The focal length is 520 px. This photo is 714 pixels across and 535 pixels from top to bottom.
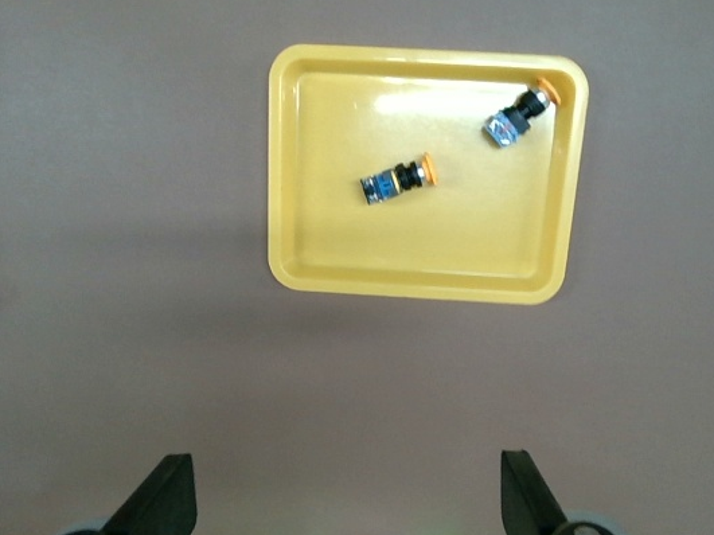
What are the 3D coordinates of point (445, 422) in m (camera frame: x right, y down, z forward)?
(0.111, 0.195, 0.646)

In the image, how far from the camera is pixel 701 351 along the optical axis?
593 mm

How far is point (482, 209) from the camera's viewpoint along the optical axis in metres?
0.58

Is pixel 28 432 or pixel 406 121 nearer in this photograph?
pixel 406 121

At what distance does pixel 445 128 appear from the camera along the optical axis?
1.870 feet

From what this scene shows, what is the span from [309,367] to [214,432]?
0.521ft

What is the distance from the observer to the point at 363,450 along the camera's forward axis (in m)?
0.67

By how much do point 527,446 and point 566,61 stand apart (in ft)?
1.49

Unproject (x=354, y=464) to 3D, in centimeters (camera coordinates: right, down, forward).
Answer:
(-0.3, 25.5, 67.1)

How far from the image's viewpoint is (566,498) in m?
0.65

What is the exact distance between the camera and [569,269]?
23.17 inches

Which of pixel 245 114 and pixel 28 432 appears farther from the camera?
pixel 28 432

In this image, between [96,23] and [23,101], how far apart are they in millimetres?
127

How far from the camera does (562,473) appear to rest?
0.65m

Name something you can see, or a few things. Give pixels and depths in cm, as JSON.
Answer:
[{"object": "yellow tray", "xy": [285, 175], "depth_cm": 58.4}]

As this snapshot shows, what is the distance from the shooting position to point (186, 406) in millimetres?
677

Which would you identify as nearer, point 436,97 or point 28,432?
point 436,97

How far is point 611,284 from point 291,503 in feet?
1.62
